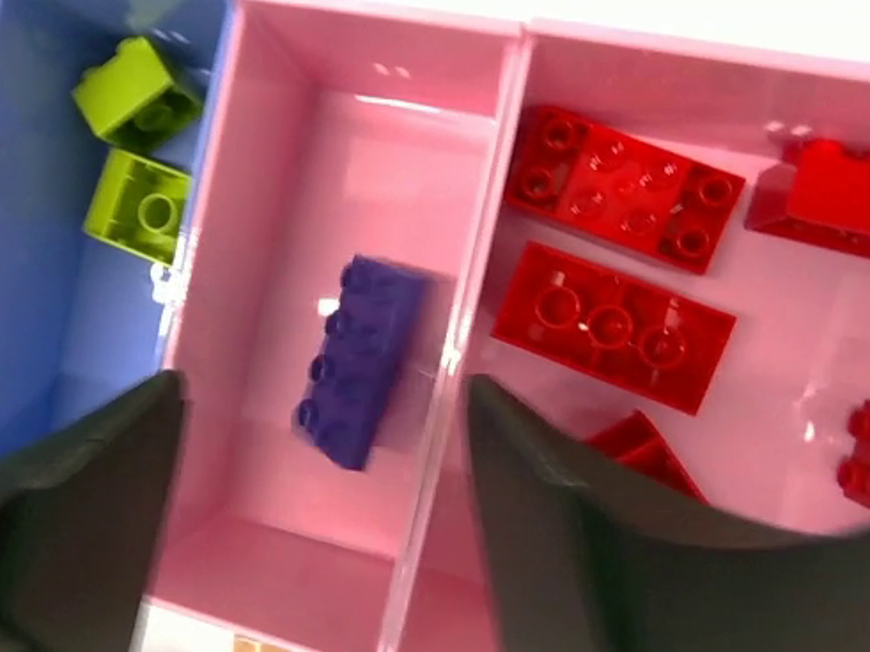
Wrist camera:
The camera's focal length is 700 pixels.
**Question:** what move in the camera's directions, left/right, up/down and forward/back, gets the narrow pink bin at column 362, row 140 to where the yellow-green lego at column 133, row 101 is? Measure in m.
**Answer:** left: 0.08 / up: 0.01 / back: 0.02

**Question:** Is the 0.06m opening of the gripper wide enough for the yellow-green lego at column 133, row 101?
**Answer:** yes

